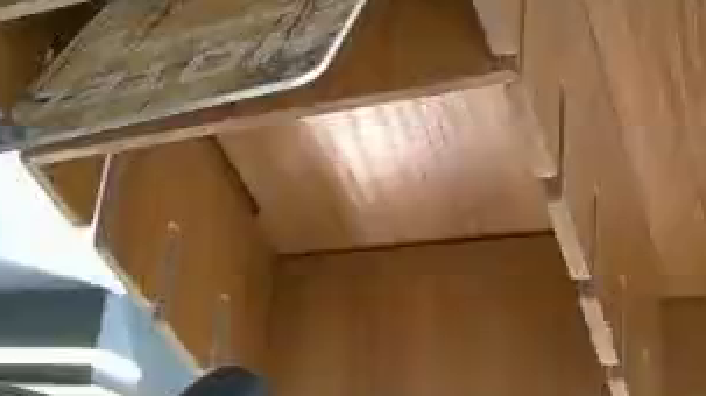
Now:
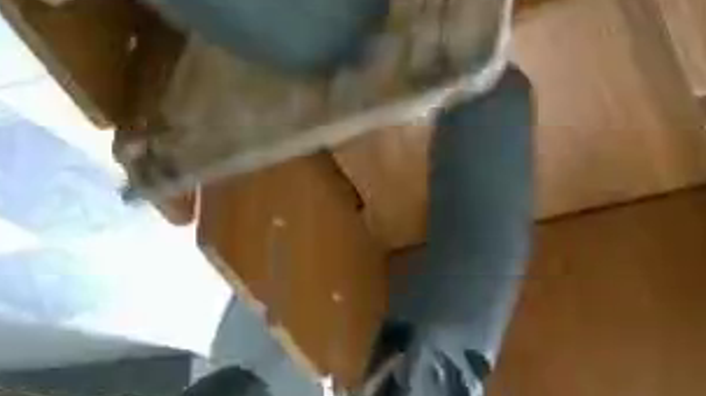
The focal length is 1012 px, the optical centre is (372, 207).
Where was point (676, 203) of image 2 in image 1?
[541, 242]
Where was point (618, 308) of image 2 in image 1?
[476, 333]
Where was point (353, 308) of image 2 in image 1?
[237, 307]
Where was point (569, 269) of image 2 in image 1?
[438, 291]
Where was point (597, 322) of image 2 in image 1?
[457, 343]
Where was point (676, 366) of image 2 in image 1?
[519, 391]
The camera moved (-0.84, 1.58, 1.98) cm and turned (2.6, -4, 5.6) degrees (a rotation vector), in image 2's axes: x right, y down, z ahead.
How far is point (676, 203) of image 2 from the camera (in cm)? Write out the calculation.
In image 1: (541, 242)
Lens distortion: small
With the camera's turn undone = (541, 242) rotated by (-2.6, 4, -5.6) degrees = (620, 268)
Shift in y = 268 - 203 = 65 px
Pixels from centre = 268 - 207 = 61 px
Depth = (focal length × move down - pixels from centre × move ahead) / shift = (1012 × 1.58 - 61 × 1.98) / 65 = (1598.96 - 120.78) / 65 = 1478.18 / 65 = 22.7 cm
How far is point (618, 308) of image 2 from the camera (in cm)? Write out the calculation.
In image 1: (476, 333)
Lens distortion: small
With the camera's turn undone = (476, 333) rotated by (-2.6, 4, -5.6) degrees = (563, 367)
Shift in y = 367 - 308 = 59 px
Pixels from centre = 367 - 207 = 160 px
Depth = (focal length × move down - pixels from centre × move ahead) / shift = (1012 × 1.58 - 160 × 1.98) / 59 = (1598.96 - 316.8) / 59 = 1282.16 / 59 = 21.7 cm
